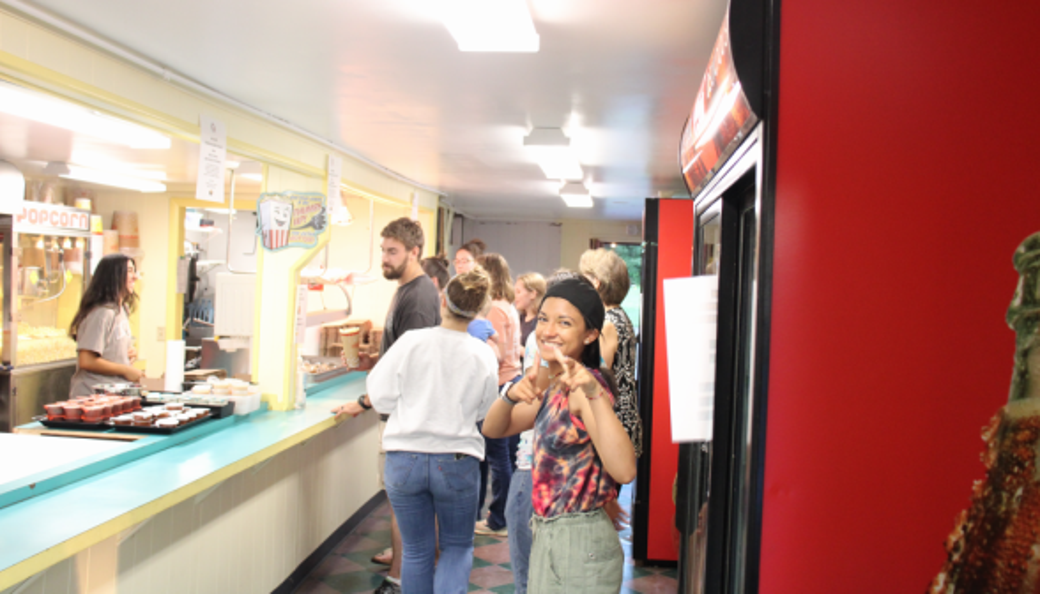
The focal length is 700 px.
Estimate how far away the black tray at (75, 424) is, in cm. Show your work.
Endpoints: (39, 421), (111, 427)
True size ≈ 31.2 cm
Size in pixels = √((111 - 39)² + (427 - 421)²) = 72 px
Depth = focal length × true size / size in pixels = 700 × 31.2 / 72 = 303.3 cm
